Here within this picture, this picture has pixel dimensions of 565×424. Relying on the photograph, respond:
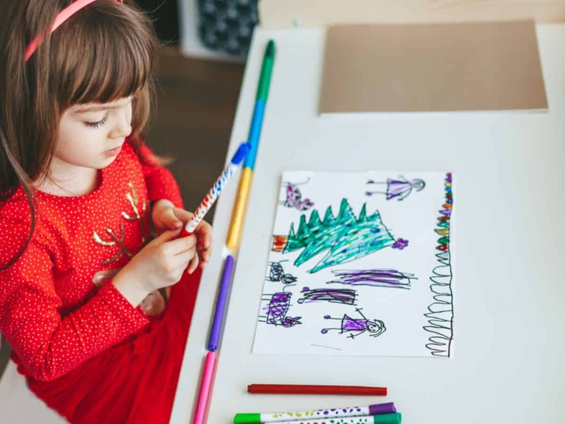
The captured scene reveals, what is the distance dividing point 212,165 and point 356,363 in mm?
1326

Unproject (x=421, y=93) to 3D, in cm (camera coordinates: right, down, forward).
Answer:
(20, -17, 102)

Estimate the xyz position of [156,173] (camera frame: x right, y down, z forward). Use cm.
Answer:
(-20, -6, 109)

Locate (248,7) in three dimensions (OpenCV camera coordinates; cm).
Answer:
(-10, -60, 208)

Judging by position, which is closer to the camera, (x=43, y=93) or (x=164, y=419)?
(x=43, y=93)

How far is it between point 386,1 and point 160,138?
115cm

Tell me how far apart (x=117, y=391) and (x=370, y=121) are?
1.68ft

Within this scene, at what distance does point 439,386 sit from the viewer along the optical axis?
28.7 inches

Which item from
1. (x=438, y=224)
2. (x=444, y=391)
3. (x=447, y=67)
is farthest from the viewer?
(x=447, y=67)

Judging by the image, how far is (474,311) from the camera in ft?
2.56

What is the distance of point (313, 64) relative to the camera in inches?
43.1

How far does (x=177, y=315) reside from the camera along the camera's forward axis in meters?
1.01

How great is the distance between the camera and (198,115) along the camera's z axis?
2.18 m

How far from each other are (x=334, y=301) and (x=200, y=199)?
3.73 feet

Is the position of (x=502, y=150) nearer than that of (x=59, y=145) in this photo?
No

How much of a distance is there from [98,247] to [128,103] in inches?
8.5

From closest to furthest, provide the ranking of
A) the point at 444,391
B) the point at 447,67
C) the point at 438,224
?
1. the point at 444,391
2. the point at 438,224
3. the point at 447,67

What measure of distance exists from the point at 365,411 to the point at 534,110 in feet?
1.64

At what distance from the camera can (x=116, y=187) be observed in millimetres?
974

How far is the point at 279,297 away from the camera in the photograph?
2.70ft

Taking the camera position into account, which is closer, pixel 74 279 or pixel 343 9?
pixel 74 279

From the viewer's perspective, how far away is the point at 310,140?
3.27 feet

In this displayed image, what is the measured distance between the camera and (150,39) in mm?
817
